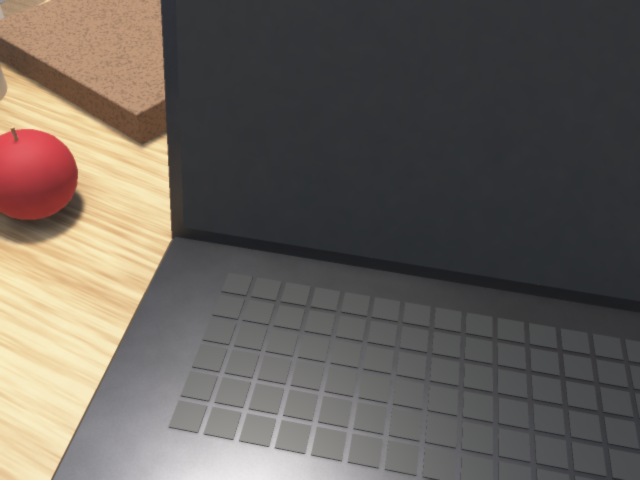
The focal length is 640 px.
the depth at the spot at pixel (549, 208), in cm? 37.9 cm
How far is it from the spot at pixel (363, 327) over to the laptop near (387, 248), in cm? 5.6 cm
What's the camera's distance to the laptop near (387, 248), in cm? 41.2 cm
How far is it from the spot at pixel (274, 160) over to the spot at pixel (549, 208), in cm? 16.6 cm
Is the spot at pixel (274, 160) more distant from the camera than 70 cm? No
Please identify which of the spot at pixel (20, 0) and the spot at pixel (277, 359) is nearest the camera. The spot at pixel (277, 359)
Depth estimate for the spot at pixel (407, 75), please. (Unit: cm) 35.4 cm
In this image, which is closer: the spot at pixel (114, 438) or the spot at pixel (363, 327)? The spot at pixel (114, 438)
